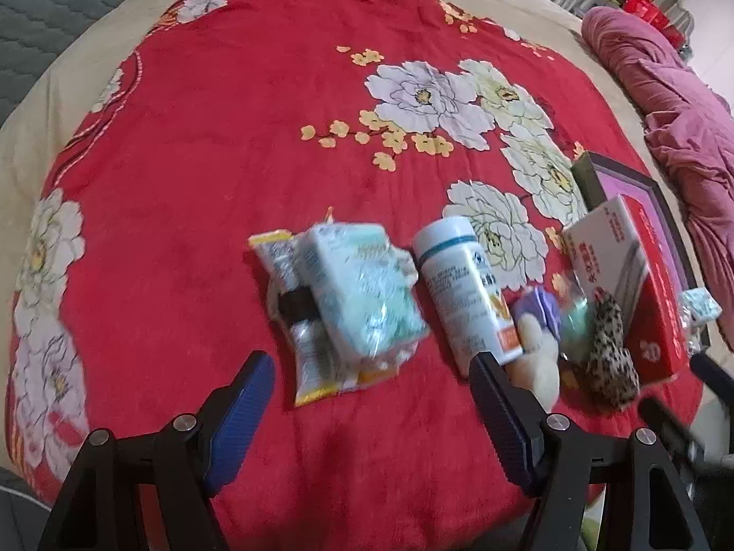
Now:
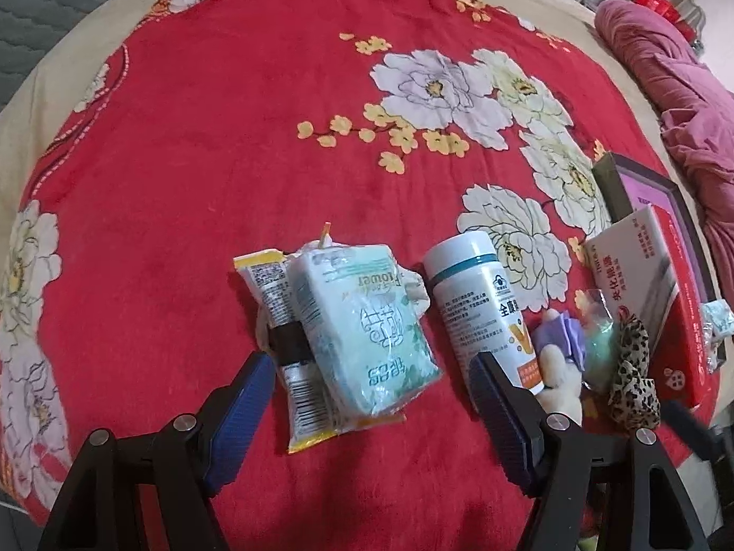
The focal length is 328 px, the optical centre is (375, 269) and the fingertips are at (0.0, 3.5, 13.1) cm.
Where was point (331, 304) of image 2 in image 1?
[335, 267]
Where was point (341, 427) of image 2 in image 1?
[342, 381]
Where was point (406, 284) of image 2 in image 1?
[397, 258]
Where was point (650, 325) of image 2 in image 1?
[623, 302]
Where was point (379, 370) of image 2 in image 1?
[375, 318]
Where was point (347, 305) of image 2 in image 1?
[348, 266]
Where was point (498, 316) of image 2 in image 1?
[478, 286]
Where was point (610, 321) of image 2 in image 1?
[585, 298]
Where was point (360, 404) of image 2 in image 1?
[359, 348]
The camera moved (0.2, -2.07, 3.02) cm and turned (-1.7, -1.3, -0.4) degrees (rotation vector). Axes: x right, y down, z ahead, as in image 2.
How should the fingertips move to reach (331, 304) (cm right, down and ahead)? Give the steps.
Match in image 1: (335, 267)
Lens distortion: small
With the camera's turn undone = (335, 267) rotated by (1.7, 1.3, 0.4) degrees = (343, 257)
Shift in y = 257 - 304 = -47 px
Pixels from centre = 257 - 269 = -12 px
Depth = (focal length · move down - pixels from centre · move ahead) / shift = (328 · (-2.07) - (-12) · 3.02) / (-47) = (-678.96 - (-36.24)) / (-47) = -642.72 / (-47) = 13.7 cm
Right of the camera = (x - centre x) · depth / focal length = (331 - 375) · 13.7 / 328 = -1.8 cm
Down from the camera = (y - centre y) · depth / focal length = (304 - 269) · 13.7 / 328 = 1.5 cm
From the fingertips = (right, down, depth) - fingertips = (-1.8, 1.5, 13.7) - (0.0, 3.5, 13.1) = (-1.8, -2.0, 0.6) cm
If I closed now, would that point be between the fingertips? maybe
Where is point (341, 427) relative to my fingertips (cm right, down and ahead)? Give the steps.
Match in image 1: (342, 381)
Lens distortion: too large to triangulate
Depth by eye ≈ 15.2 cm
Right of the camera ≈ -1.7 cm
Down from the camera ≈ 8.0 cm
From the fingertips = (right, down, depth) - fingertips = (-1.7, 8.0, 15.2) - (0.0, 3.5, 13.1) = (-1.7, 4.5, 2.1) cm
If I closed now, would that point be between the fingertips? no
